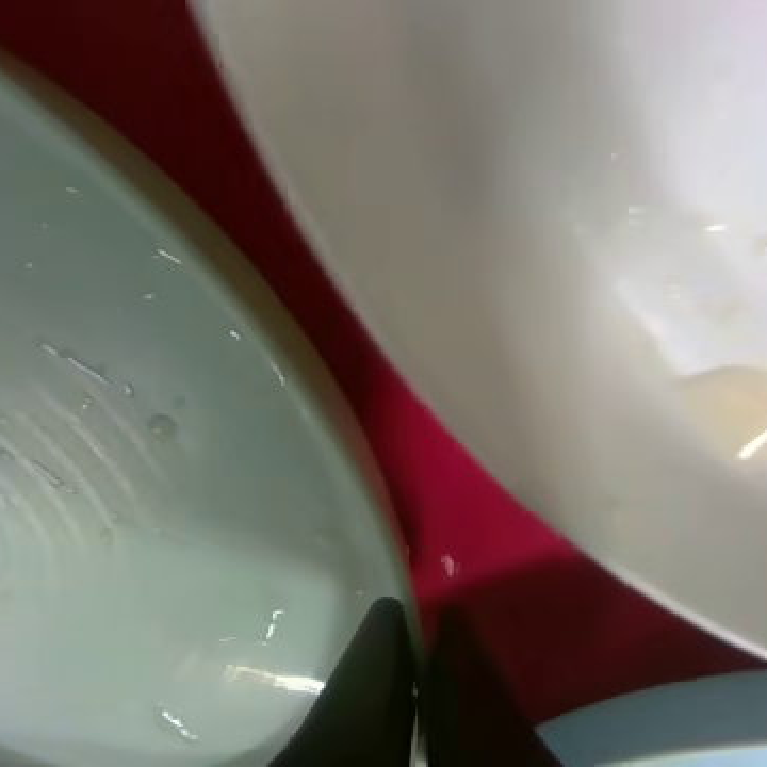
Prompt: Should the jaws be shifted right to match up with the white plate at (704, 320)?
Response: yes

